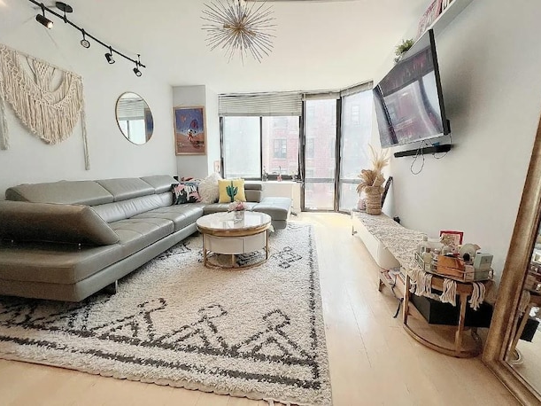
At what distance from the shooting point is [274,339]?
5.05 ft

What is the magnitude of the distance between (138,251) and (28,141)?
1.47 m

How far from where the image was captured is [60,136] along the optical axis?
266cm

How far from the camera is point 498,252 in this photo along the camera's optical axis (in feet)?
4.66

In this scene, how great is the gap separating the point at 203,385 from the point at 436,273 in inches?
54.5

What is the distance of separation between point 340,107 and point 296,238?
2.95 m

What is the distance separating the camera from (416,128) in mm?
2133

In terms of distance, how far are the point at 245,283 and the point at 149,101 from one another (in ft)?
11.5

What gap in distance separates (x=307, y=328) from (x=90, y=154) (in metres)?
3.11

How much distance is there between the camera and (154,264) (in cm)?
269

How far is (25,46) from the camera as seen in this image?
7.63ft

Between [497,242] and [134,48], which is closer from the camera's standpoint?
[497,242]

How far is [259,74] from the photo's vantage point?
409 centimetres

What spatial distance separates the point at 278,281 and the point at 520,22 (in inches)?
90.9

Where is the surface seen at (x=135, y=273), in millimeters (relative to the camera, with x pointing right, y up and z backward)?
(-1326, -691, -2494)

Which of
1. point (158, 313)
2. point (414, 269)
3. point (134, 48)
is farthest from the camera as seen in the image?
point (134, 48)

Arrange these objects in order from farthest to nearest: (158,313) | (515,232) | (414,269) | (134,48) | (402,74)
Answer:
(134,48) > (402,74) > (158,313) > (414,269) > (515,232)

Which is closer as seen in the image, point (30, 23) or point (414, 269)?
point (414, 269)

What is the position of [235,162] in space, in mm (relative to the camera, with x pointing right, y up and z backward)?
(-793, 906, -5685)

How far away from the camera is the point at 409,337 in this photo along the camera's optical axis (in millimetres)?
1585

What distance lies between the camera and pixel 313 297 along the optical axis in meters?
2.02

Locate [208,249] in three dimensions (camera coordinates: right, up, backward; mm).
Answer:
(-643, -484, -2631)
